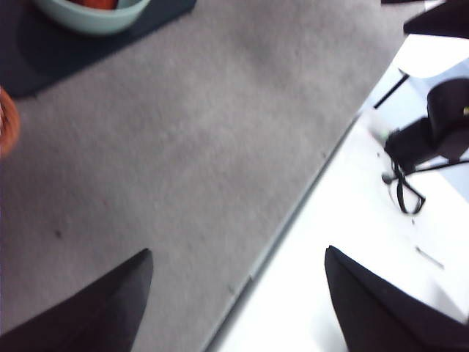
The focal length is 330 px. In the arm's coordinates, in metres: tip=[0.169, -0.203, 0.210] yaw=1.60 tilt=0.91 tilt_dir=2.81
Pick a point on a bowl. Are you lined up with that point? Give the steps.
Bowl: at (89, 21)
Spot straight below the gripper: (148, 307)
Offset right in the image ~ -0.089 m
Offset up in the image ~ 0.226 m
Image right, in the arm's axes = (cos(yaw), sin(yaw)) = (cos(1.60), sin(1.60)) = (-0.029, 1.000)
Image up, in the arm's axes = (-sin(yaw), cos(yaw)) = (-1.000, -0.029)
Move = offset right * image right + offset up * image up = -0.089 * (-0.029, 1.000) + 0.226 * (-1.000, -0.029) = (-0.223, -0.096) m
Goal = tip + move = (0.169, -0.203) + (-0.223, -0.096) = (-0.054, -0.299) m
Length of the move = sqrt((-0.223)**2 + (-0.096)**2) = 0.243 m
Lined up (within 0.02 m)? 0.243 >= 0.02, so no
